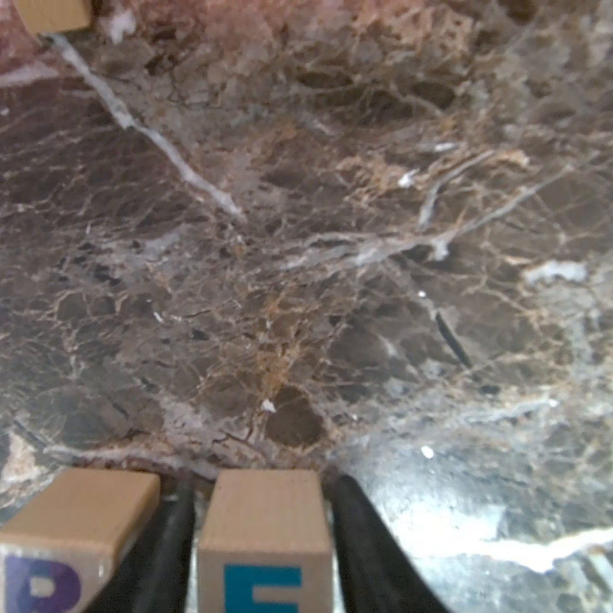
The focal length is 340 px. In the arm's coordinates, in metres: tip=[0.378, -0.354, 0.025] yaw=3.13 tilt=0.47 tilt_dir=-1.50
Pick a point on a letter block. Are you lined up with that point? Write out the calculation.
Letter block: pixel (264, 541)
Going straight down, the gripper lands at: (258, 491)
Error right in the image ≈ 0.002 m
Error up in the image ≈ 0.003 m
Image right, in the arm's axes = (cos(yaw), sin(yaw)) = (cos(3.13), sin(3.13)) = (-1.000, 0.012)
Image up, in the arm's axes = (-sin(yaw), cos(yaw)) = (-0.012, -1.000)
Move = error right × image right + error up × image up = 0.002 × (-1.000, 0.012) + 0.003 × (-0.012, -1.000) = (-0.002, -0.003) m
New position = tip + move = (0.378, -0.354) + (-0.002, -0.003) = (0.376, -0.357) m
Length of the move = √((-0.002)² + (-0.003)²) = 0.004 m
Lined up (within 0.02 m)? 0.004 < 0.02, so yes
